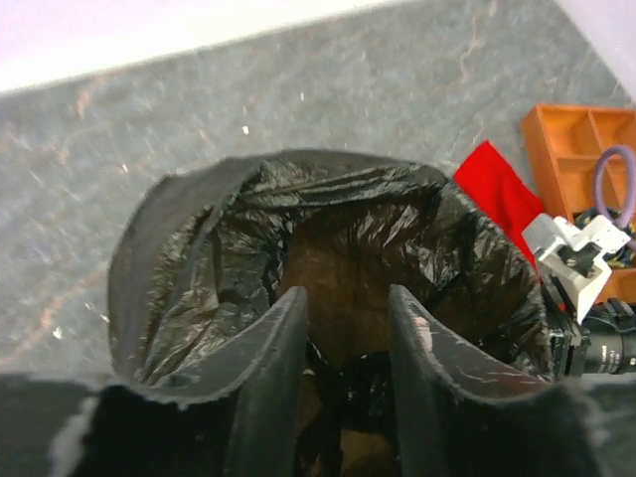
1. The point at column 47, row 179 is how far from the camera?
53.1 cm
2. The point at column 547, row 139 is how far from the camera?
58.2 cm
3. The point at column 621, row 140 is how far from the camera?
64.1 cm
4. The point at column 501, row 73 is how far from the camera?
67.5 cm
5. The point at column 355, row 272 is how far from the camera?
32.7 cm
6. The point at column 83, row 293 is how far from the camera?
48.9 cm
